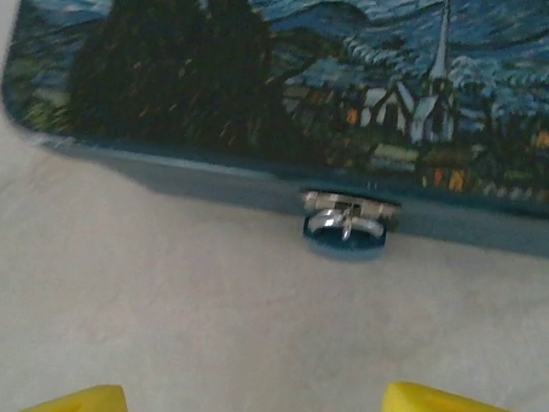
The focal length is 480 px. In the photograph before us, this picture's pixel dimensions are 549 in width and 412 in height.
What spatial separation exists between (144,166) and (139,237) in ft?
0.235

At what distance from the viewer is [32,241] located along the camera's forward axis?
18.6 cm

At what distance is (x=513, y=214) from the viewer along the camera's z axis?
3.68 inches

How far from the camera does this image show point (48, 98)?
0.110 m

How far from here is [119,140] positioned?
105 mm

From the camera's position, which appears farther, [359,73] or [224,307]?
[224,307]

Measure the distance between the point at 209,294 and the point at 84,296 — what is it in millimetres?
51

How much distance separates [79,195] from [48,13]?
0.087 meters

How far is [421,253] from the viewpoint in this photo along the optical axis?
16.5cm

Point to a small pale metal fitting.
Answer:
(350, 208)

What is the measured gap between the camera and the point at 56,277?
0.596ft

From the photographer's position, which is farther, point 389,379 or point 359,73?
point 389,379

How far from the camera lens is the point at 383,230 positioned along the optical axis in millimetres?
140

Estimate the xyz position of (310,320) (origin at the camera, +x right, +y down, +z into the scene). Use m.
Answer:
(0.012, 0.040, 0.166)

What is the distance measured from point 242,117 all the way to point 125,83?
29mm

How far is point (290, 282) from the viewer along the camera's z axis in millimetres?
169

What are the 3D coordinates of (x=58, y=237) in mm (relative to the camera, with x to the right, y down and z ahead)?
(-86, 13, 184)
